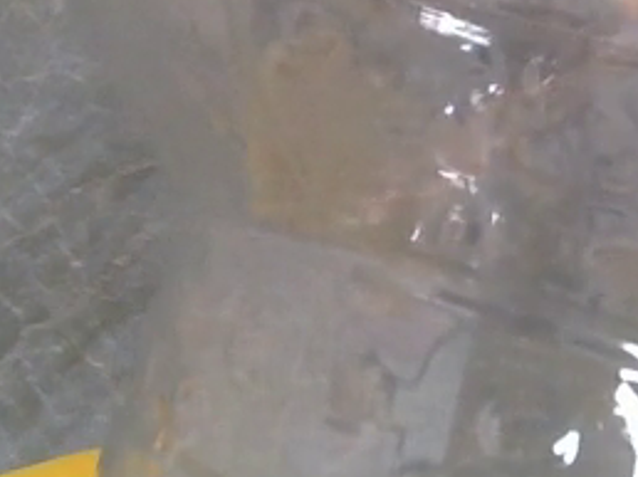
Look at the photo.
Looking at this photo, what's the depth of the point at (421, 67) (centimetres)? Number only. 19.9
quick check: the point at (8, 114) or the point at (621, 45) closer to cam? point at (621, 45)
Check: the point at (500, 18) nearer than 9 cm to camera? nope
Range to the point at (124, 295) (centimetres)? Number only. 21.2
